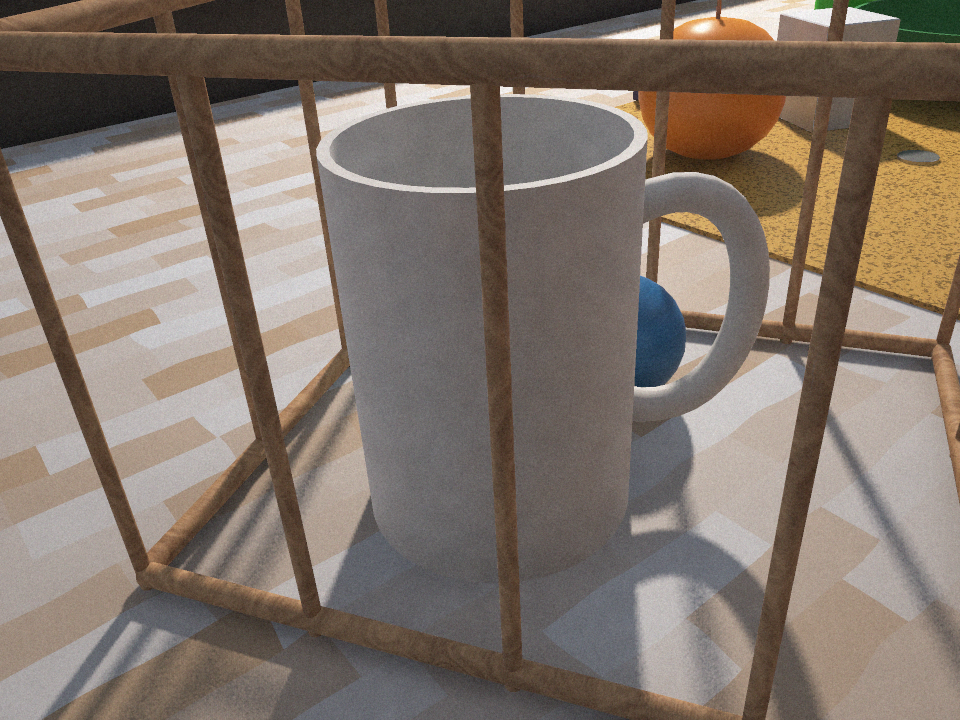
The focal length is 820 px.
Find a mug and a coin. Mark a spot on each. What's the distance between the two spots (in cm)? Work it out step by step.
Mug: at (553, 319), depth ≈ 17.7 cm
Coin: at (918, 157), depth ≈ 46.2 cm
Gap in the image plane ≈ 25.3 cm
Depth gap = 46.2 - 17.7 = 28.5 cm
Total distance = √(gap in the image plane² + depth gap²) = √(25.3² + 28.5²) = 38.1 cm
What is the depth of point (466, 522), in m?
0.20
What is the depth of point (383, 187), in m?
0.17
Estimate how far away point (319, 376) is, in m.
0.29
